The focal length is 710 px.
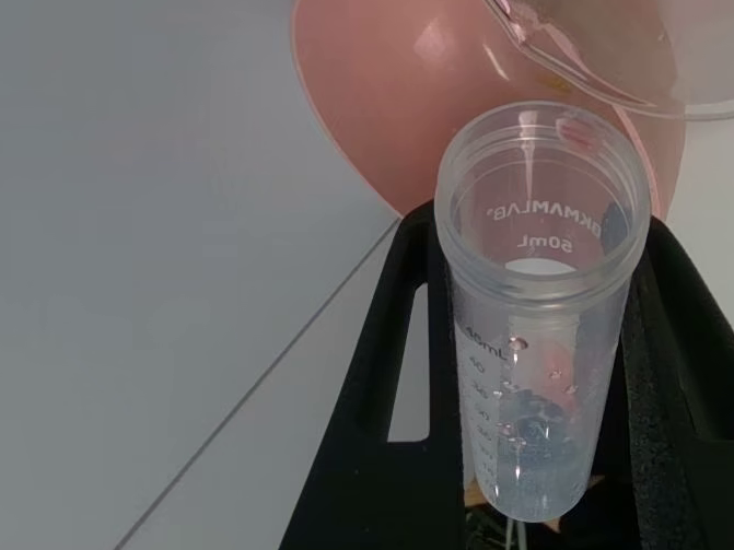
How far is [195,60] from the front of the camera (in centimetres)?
31.4

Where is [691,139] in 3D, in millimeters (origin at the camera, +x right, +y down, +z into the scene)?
(135, -56, 274)

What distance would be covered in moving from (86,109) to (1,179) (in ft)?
0.13

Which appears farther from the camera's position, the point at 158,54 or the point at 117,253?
the point at 117,253

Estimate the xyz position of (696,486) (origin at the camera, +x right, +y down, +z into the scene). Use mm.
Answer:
(33, 22, 68)

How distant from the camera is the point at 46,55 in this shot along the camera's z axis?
0.882ft

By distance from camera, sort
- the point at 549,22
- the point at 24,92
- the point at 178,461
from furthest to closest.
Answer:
the point at 178,461 → the point at 24,92 → the point at 549,22

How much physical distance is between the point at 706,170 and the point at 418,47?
0.433ft

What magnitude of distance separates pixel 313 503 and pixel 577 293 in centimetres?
4.8

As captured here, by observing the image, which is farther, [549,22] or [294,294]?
[294,294]

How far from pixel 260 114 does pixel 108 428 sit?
0.548 ft

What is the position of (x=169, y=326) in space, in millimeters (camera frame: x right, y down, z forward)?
(-94, 25, 364)

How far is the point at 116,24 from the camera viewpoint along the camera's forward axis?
283 millimetres

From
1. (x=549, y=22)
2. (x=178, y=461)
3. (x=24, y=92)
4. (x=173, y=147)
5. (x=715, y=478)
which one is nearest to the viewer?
(x=715, y=478)

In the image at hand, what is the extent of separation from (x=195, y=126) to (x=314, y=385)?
205mm

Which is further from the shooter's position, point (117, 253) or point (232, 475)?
point (232, 475)

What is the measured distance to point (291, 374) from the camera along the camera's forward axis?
0.45 meters

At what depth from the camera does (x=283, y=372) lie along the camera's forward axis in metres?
0.45

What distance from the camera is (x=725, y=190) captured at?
28.2 centimetres

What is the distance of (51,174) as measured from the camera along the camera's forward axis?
0.947ft

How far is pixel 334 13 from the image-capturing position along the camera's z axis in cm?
25.4

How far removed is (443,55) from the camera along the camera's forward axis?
0.29m

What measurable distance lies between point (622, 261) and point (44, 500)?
0.33m
